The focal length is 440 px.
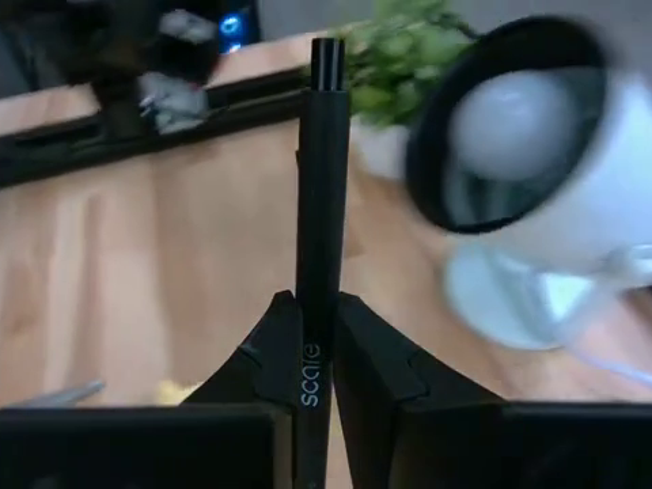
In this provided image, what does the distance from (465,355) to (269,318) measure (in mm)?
260

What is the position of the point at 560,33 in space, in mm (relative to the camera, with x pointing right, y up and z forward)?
(104, 94, 206)

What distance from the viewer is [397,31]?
0.981 feet

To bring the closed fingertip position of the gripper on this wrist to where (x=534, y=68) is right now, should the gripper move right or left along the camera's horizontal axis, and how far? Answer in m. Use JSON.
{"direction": "right", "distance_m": 0.101}

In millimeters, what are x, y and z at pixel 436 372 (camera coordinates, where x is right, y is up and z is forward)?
(17, -20, 70)

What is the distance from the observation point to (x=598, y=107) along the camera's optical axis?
0.609 ft

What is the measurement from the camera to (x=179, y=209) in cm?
40.9

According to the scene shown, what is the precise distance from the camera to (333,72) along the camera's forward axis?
0.08 meters

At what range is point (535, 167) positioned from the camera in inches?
8.82

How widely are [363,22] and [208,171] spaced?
21.0cm

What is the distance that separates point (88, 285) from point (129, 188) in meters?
0.12

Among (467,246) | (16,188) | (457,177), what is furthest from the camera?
(16,188)

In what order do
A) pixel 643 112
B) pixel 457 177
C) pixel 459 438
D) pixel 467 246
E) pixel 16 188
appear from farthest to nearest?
pixel 16 188 > pixel 467 246 > pixel 457 177 > pixel 643 112 > pixel 459 438

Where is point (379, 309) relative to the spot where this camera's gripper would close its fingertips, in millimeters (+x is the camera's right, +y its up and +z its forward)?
(40, -31, 232)

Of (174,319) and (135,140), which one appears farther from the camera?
(135,140)

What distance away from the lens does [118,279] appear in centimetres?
35.9

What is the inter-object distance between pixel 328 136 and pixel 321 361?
0.05 meters

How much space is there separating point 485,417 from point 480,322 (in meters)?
0.29

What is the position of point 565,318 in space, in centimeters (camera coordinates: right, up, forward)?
(14.4, -4.5, 28.2)

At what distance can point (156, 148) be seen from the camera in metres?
0.46

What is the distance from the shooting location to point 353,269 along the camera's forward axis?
36.5 cm

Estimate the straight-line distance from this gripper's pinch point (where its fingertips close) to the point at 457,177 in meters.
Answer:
0.17

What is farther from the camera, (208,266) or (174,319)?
(208,266)

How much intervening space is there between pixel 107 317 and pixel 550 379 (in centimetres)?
32.4

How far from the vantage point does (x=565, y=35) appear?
0.20m

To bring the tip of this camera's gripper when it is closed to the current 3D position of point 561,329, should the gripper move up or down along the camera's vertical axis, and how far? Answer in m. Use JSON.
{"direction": "down", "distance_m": 0.035}

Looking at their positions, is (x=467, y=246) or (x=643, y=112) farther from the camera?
(x=467, y=246)
